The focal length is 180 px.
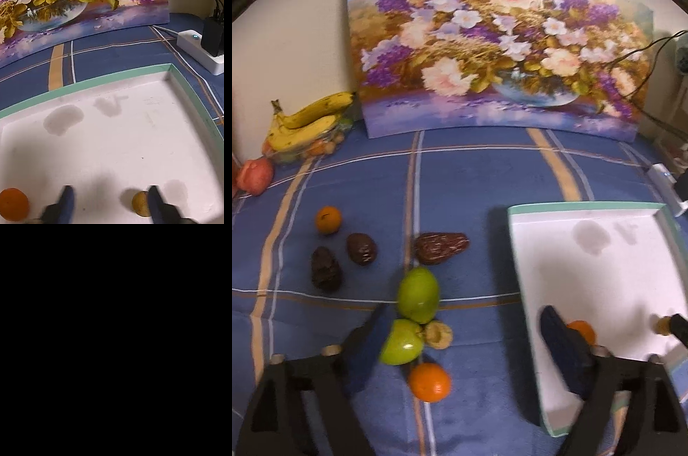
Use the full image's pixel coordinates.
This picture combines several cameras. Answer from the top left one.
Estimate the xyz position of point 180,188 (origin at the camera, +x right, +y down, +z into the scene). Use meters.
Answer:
(0.073, 0.078, 0.164)

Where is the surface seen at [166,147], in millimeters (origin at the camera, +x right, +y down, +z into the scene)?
(64, 40, 196)

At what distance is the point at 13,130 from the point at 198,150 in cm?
26.3

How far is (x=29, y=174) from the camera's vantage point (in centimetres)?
19.5

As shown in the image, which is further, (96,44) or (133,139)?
(96,44)

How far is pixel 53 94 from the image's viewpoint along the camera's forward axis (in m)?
0.24

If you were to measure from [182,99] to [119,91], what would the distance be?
0.300ft

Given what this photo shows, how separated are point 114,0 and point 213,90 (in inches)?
11.40

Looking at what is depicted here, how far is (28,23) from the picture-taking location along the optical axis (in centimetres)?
34.3

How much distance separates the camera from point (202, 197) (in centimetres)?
15.4

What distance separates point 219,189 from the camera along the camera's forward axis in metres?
0.15

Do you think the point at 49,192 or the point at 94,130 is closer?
the point at 49,192

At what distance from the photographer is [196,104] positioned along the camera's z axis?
0.676 ft

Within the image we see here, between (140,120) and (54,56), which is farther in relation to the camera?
(54,56)

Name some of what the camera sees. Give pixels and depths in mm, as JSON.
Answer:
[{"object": "orange", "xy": [13, 203], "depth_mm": 145}, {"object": "power strip", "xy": [205, 52], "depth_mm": 272}, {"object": "small yellow-brown fruit", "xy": [139, 202], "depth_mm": 143}]

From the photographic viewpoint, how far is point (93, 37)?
389mm

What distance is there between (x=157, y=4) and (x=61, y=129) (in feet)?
1.20

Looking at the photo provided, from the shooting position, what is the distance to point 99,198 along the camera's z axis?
16.8 cm
